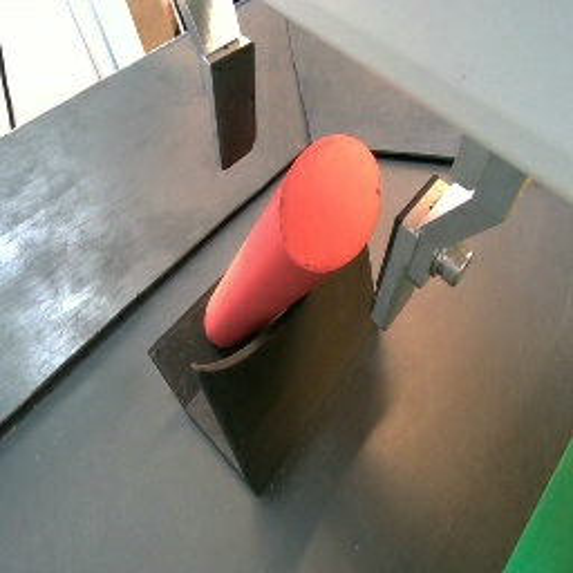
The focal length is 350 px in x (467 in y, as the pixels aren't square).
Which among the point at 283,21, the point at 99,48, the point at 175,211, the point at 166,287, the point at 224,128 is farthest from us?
the point at 283,21

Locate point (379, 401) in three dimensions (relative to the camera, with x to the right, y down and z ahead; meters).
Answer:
(0.058, 0.049, 0.204)

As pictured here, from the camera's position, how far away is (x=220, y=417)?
0.539 feet

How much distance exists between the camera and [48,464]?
0.26 meters

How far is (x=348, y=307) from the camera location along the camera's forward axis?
215mm

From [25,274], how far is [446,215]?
0.38 meters

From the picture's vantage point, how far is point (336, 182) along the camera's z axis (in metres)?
0.14

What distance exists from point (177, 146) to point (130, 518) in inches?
12.52

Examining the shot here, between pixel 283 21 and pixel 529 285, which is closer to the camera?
pixel 529 285

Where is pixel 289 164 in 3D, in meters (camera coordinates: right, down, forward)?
(0.013, -0.125, 0.470)

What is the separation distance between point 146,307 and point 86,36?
0.32 metres

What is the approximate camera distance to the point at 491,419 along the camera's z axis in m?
0.18

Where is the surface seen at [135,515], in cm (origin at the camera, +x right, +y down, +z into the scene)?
(-8.7, 10.2, 20.8)

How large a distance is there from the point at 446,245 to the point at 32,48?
559mm

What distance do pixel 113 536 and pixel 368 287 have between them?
0.19 metres

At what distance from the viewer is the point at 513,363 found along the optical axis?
0.19 meters

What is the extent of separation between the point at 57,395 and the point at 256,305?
247 millimetres

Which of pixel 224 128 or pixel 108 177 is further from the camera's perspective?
pixel 108 177

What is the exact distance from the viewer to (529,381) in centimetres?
18.2

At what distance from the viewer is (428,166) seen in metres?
0.35

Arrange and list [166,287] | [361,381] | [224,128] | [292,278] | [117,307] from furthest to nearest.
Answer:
[166,287] → [117,307] → [361,381] → [224,128] → [292,278]

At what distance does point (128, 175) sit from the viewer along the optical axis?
0.40 meters
